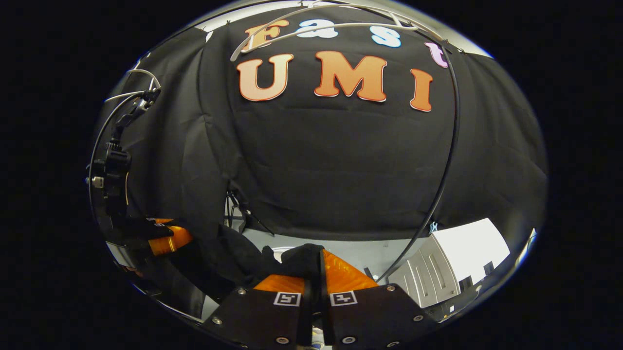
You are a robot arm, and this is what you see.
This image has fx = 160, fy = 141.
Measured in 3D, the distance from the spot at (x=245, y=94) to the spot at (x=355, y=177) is 80.9 cm.
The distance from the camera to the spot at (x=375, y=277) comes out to 76.5 cm.
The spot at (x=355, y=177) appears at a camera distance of 84.6 cm.
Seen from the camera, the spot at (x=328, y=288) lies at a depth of 7.3 cm.
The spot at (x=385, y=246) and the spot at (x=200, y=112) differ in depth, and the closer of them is the spot at (x=200, y=112).
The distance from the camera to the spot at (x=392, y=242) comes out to 100.2 cm.
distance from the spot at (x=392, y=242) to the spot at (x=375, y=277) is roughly 35.9 cm
